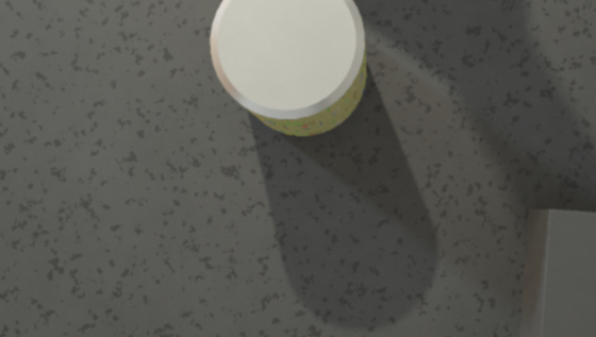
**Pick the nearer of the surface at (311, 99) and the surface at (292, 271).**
The surface at (311, 99) and the surface at (292, 271) differ in depth, and the closer of them is the surface at (311, 99).

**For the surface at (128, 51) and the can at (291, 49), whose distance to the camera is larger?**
Ranking the surface at (128, 51) and the can at (291, 49) by depth, the farther comes out as the surface at (128, 51).

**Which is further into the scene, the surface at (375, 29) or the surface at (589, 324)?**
Between the surface at (375, 29) and the surface at (589, 324), the one lying at greater depth is the surface at (375, 29).

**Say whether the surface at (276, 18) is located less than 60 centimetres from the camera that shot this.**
Yes.

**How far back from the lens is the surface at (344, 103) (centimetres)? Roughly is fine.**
The z-distance from the camera to the surface at (344, 103) is 49 centimetres.

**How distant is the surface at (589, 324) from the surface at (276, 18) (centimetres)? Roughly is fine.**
The surface at (276, 18) and the surface at (589, 324) are 22 centimetres apart.

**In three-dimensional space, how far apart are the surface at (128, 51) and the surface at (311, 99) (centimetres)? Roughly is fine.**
The surface at (311, 99) lies at a distance from the surface at (128, 51) of about 17 centimetres.

